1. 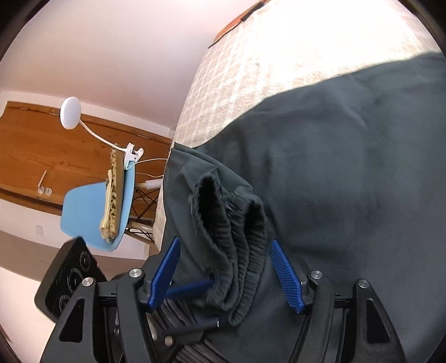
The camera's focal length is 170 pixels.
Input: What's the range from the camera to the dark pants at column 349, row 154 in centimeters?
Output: 7.5 cm
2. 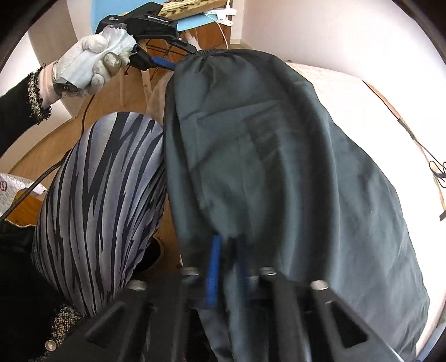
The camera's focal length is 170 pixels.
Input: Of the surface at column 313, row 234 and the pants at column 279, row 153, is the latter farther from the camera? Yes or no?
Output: yes
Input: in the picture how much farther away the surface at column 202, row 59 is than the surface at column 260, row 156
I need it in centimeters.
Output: 7.1 cm
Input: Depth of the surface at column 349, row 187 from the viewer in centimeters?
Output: 13.5 cm
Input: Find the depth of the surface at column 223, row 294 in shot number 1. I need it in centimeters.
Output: 10.9 cm
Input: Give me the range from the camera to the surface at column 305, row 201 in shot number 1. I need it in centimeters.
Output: 9.1 cm
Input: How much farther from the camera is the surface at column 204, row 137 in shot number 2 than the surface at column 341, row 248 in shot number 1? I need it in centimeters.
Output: 8.7 cm
